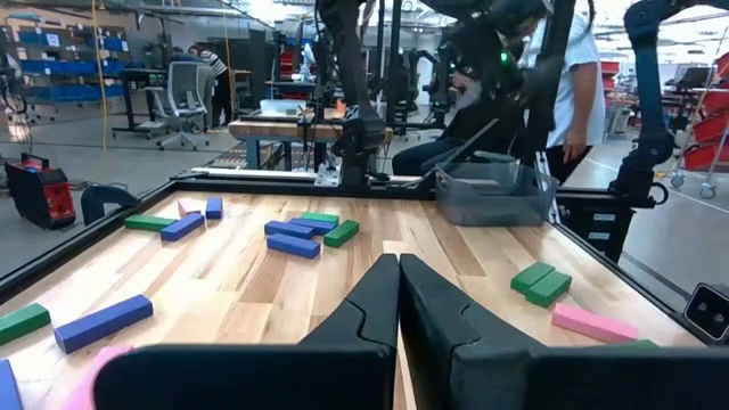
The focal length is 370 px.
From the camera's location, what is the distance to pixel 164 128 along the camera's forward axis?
16.960 ft

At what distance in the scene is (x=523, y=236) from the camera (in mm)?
615

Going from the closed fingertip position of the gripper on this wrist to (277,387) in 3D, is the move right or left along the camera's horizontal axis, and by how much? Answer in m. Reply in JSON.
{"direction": "left", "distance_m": 0.019}

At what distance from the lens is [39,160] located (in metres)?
2.715

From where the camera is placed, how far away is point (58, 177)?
257.6cm

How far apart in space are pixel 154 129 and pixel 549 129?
18.182 ft

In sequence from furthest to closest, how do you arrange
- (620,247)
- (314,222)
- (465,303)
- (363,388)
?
(620,247), (314,222), (465,303), (363,388)

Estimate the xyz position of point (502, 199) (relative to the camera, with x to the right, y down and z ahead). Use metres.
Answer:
(0.227, -0.014, 0.616)

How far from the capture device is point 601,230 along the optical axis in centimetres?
79.8

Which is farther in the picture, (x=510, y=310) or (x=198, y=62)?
(x=198, y=62)

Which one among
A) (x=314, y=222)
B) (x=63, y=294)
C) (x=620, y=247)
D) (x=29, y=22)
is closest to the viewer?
(x=63, y=294)

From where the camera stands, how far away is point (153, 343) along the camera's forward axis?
0.340 meters

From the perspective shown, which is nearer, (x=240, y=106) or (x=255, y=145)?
(x=255, y=145)

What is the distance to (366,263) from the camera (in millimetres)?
507

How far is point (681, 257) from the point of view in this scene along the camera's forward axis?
2.598 metres

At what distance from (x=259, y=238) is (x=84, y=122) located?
5826 millimetres

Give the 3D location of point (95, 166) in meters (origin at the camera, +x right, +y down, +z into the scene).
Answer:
(-2.839, -0.433, 3.817)

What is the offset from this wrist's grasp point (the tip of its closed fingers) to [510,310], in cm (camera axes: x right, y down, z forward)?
(15.3, 9.7, 30.8)

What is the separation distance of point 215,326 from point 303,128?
1523 millimetres

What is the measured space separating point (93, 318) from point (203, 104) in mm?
4980

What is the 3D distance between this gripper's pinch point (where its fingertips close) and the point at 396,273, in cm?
2.1

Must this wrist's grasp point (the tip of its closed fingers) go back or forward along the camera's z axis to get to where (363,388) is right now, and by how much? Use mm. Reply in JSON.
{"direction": "back", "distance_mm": 75}

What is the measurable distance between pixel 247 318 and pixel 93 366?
0.131m

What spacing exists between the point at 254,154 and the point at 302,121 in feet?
0.967

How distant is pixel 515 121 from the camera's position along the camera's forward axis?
2.442 feet

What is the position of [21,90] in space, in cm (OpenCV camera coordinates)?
(-365.5, -124.5, 386.6)

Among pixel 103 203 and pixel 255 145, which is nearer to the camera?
pixel 103 203
